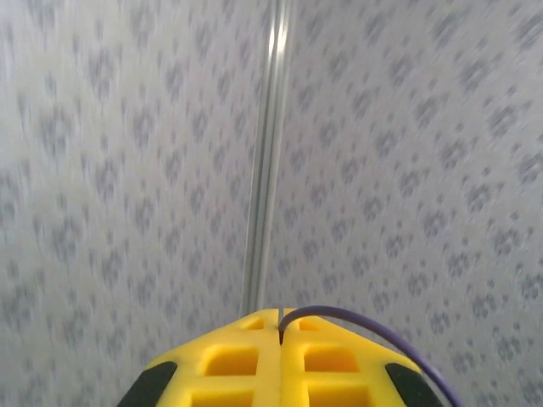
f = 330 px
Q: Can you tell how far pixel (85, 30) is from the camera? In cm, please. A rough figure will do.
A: Approx. 36 cm.
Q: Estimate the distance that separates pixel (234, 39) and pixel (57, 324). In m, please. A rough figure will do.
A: Approx. 0.51 m.
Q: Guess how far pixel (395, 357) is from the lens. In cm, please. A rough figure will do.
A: Approx. 7 cm.
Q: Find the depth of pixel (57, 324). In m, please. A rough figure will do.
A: Approx. 0.42 m.
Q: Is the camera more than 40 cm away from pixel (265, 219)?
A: Yes.
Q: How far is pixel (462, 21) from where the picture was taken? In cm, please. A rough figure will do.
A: Approx. 52 cm.
